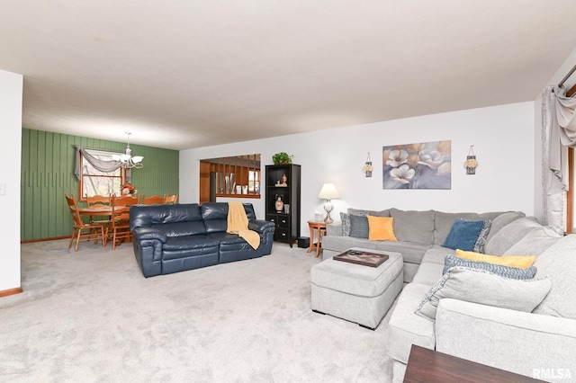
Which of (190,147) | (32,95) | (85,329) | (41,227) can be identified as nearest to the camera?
(85,329)

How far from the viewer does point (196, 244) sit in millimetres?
3963

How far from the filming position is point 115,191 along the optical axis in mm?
7000

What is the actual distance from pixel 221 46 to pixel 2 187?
9.08 ft

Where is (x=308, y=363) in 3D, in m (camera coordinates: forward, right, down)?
(1.82, 0.13, 1.14)

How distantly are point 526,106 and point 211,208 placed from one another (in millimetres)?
4996

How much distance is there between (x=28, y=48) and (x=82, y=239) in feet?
14.2

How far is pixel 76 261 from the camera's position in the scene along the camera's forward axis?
4.31 m

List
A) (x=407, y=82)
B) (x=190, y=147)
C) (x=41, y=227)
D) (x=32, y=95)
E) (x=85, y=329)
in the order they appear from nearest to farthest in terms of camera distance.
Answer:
(x=85, y=329) → (x=407, y=82) → (x=32, y=95) → (x=41, y=227) → (x=190, y=147)

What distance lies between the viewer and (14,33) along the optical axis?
2182mm

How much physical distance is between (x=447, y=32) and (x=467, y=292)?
6.31 feet

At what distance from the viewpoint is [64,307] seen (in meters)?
2.65

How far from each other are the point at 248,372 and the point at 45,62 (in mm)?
3344

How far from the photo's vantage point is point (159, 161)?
25.8ft

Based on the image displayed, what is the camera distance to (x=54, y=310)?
258 cm

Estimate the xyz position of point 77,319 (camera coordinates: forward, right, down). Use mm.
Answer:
(2404, -1840, 1123)

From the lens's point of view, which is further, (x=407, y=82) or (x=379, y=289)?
(x=407, y=82)

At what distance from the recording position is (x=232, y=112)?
170 inches

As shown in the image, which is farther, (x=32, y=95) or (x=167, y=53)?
(x=32, y=95)

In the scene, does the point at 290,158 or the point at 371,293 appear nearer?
the point at 371,293

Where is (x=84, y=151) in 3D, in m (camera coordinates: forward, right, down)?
(6.35, -4.72, -0.93)

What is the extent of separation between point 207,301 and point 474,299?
2.36 m

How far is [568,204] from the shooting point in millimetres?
2836
